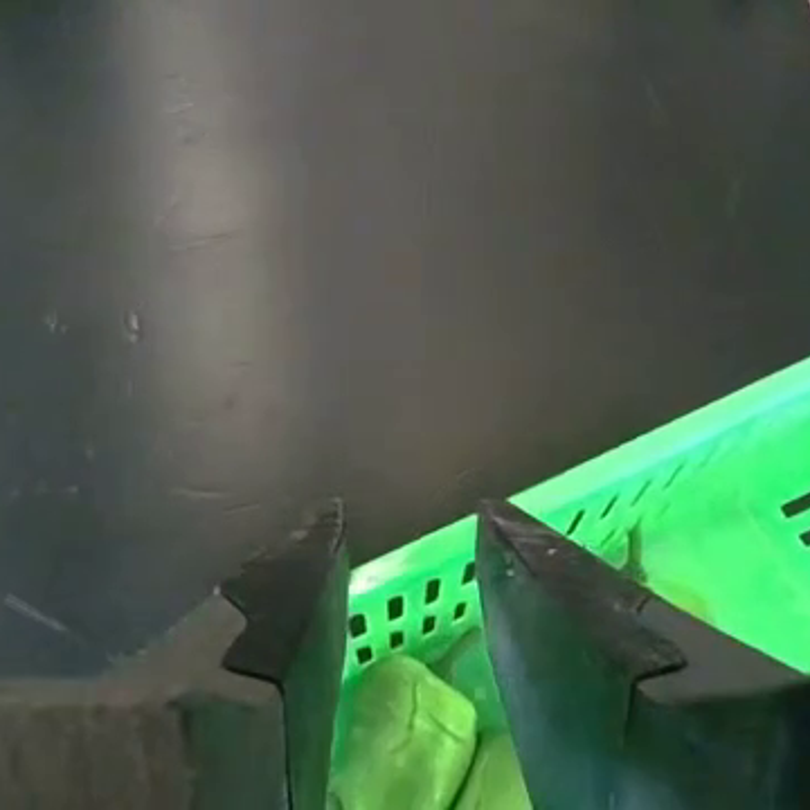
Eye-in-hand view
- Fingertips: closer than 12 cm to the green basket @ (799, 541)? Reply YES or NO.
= YES
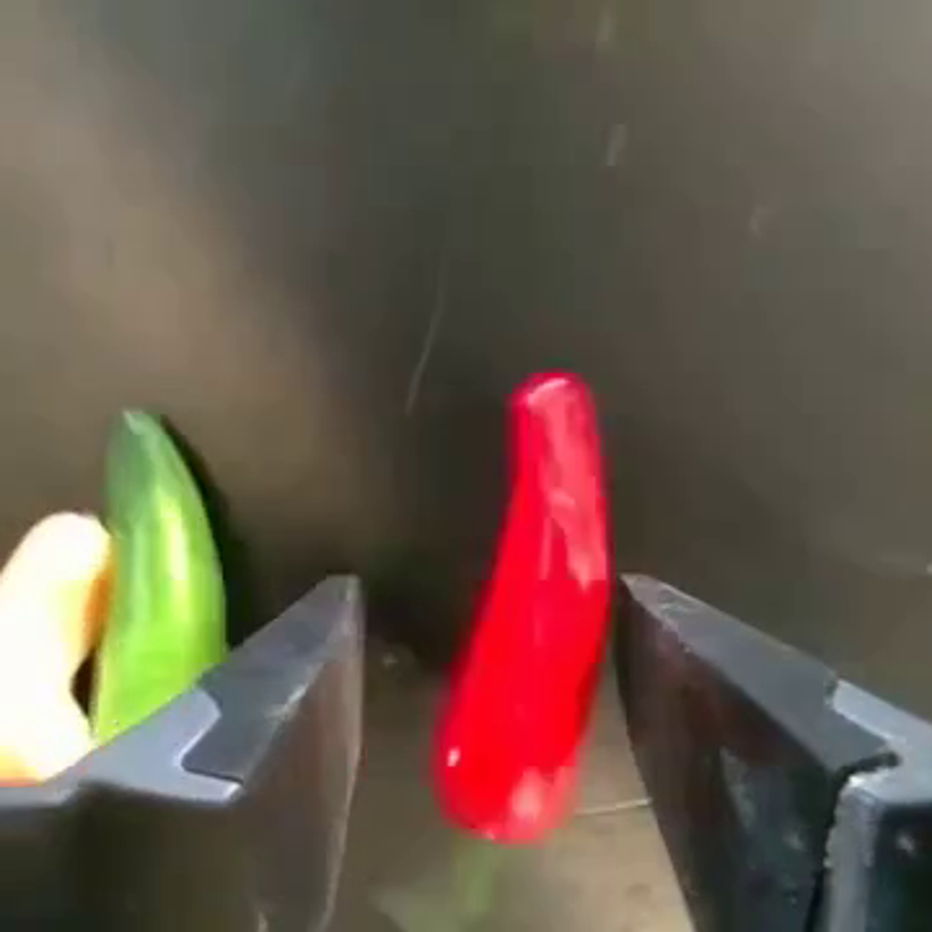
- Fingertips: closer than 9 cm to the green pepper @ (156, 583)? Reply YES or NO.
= YES
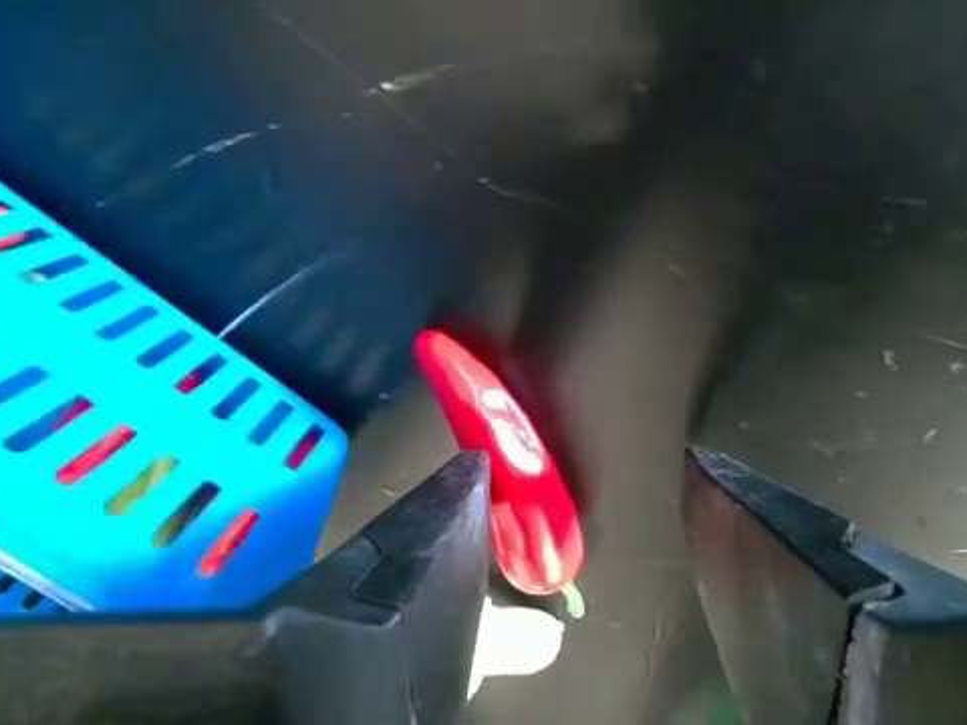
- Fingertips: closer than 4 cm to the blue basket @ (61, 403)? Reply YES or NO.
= NO
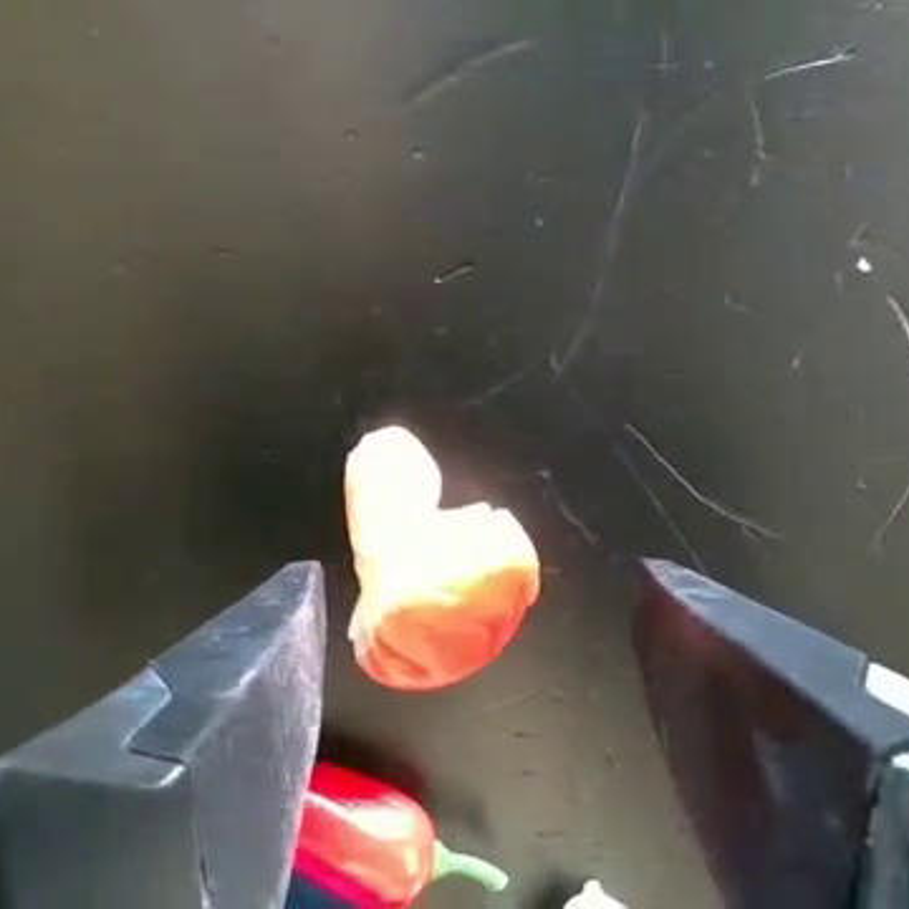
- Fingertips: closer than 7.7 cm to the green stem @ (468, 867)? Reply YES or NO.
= YES
